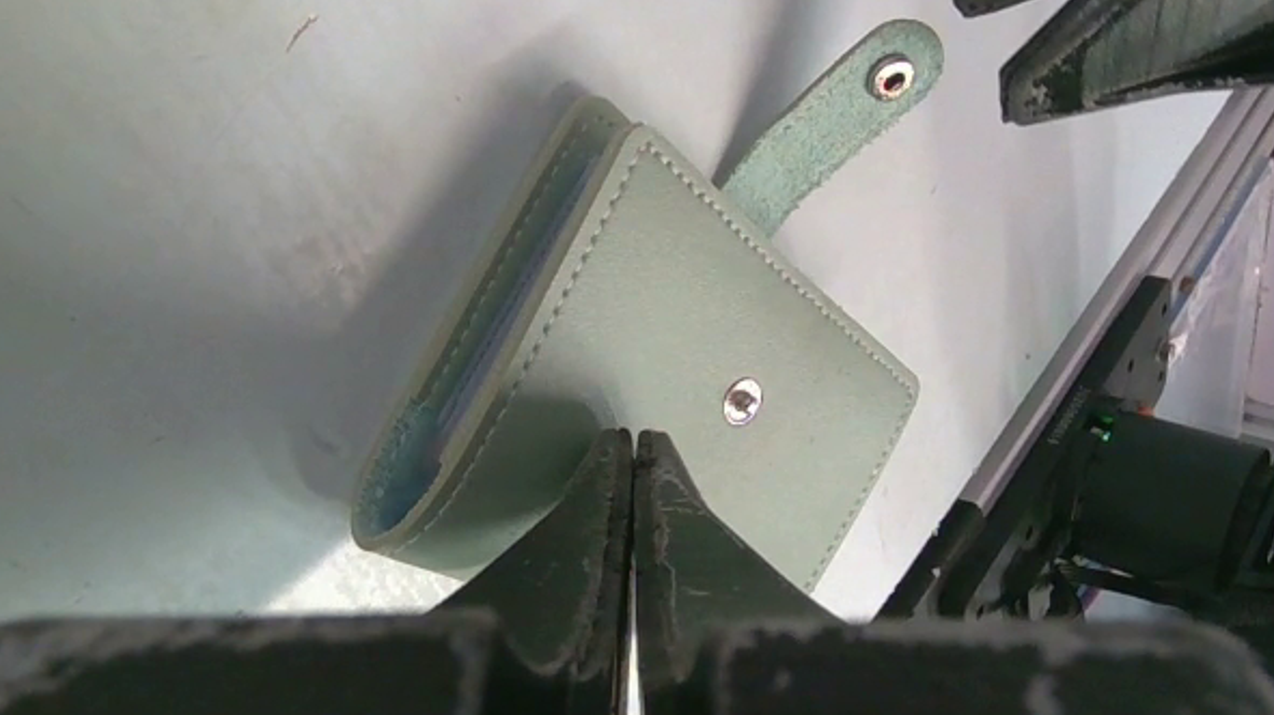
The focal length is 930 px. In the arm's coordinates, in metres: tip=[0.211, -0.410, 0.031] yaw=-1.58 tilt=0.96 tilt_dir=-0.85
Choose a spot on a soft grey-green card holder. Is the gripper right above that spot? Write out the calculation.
Soft grey-green card holder: pixel (634, 321)
Spot straight below the gripper: (543, 412)
Gap right in the picture ~ 0.002 m
Gap up in the picture ~ 0.021 m
Picture right, in the arm's axes = (cos(yaw), sin(yaw)) = (cos(-1.58), sin(-1.58)) = (-0.009, -1.000)
Picture up, in the arm's axes = (-sin(yaw), cos(yaw)) = (1.000, -0.009)
Move = gap right * picture right + gap up * picture up = 0.002 * (-0.009, -1.000) + 0.021 * (1.000, -0.009) = (0.021, -0.002) m
Goal = tip + move = (0.211, -0.410) + (0.021, -0.002) = (0.232, -0.412) m
Length of the move = sqrt(0.021**2 + (-0.002)**2) = 0.021 m
Lined up (within 0.02 m)? 0.021 >= 0.02, so no
